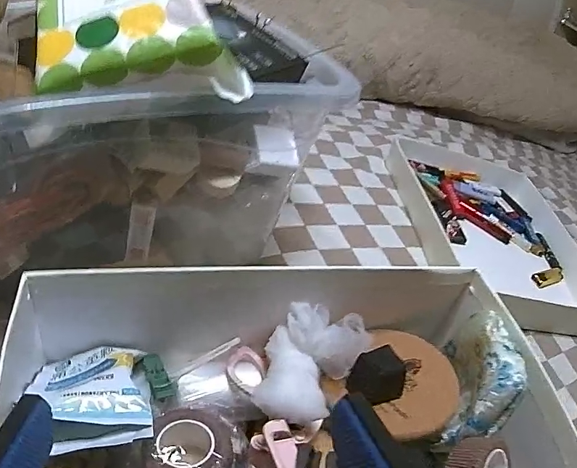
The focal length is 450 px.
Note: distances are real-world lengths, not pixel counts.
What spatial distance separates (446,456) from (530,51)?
1.148 meters

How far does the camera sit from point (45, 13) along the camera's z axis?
0.701 ft

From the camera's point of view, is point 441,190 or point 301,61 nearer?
point 301,61

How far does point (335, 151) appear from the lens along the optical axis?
0.648m

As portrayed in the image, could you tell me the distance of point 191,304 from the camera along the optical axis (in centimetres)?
24.7

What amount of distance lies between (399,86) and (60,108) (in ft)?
2.459

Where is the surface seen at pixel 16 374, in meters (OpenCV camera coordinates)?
(-0.128, 0.066, 0.175)

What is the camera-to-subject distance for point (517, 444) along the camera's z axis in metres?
0.248

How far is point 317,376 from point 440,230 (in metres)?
0.296

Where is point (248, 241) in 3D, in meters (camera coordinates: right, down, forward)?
(-0.035, 0.007, 0.392)

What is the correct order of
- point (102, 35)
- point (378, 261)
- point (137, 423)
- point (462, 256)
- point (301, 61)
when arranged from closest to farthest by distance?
point (137, 423) < point (102, 35) < point (301, 61) < point (378, 261) < point (462, 256)

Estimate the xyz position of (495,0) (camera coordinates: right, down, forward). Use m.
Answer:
(0.672, -0.717, 1.132)

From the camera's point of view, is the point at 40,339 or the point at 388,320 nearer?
the point at 40,339

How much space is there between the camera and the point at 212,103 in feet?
0.789

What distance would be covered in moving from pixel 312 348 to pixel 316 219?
265 millimetres

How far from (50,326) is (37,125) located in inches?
4.55

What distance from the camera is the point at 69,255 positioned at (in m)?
0.294

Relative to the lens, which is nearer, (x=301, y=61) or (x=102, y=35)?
(x=102, y=35)

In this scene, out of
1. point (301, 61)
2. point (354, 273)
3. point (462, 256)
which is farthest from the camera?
point (462, 256)

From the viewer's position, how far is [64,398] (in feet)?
0.601

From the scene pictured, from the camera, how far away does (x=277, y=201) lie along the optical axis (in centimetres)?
37.8

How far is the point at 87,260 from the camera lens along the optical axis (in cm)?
30.7

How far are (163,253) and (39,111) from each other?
0.560 feet
